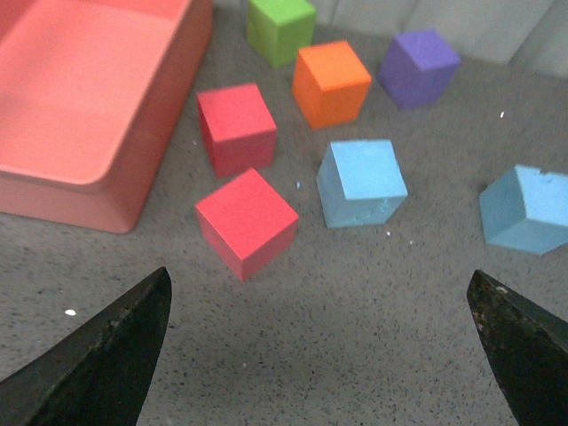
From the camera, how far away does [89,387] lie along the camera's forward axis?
2.58 inches

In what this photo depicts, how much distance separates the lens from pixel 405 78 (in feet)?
1.361

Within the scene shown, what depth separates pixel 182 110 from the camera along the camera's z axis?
396 mm

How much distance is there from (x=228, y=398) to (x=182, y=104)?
29.8cm

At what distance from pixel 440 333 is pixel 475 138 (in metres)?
0.255

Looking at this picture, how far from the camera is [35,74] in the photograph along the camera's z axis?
393 mm

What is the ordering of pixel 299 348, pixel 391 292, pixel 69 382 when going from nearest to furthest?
pixel 69 382 < pixel 299 348 < pixel 391 292

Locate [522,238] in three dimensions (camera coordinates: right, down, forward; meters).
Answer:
(0.232, 0.019, 0.341)

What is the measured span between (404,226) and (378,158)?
0.083 metres

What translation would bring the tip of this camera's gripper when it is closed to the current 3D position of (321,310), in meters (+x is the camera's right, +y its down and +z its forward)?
(0.024, 0.058, 0.205)

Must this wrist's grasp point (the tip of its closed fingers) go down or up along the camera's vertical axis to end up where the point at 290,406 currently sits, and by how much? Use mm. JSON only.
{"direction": "down", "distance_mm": 122}

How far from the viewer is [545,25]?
1.573 ft

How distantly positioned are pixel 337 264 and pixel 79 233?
0.763 ft

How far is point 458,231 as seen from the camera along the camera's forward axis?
365 mm

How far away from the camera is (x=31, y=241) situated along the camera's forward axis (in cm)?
30.3

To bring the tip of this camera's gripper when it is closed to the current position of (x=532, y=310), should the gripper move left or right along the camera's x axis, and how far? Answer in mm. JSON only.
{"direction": "right", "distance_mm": 49}

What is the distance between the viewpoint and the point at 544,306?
0.335 meters

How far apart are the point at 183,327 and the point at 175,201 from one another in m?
0.119

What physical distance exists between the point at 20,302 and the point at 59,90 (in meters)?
0.238

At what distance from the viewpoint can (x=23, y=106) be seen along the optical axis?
1.214 ft

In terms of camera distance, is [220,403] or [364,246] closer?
[220,403]

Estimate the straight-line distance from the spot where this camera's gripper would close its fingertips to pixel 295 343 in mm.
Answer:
206

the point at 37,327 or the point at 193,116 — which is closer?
the point at 37,327

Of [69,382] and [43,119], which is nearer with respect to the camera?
[69,382]

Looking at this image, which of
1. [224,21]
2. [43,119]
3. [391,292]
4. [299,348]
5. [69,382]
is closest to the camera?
[69,382]

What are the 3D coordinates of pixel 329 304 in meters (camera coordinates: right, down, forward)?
(0.041, 0.076, 0.310)

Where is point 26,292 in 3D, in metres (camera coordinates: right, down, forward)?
(-0.207, 0.060, 0.283)
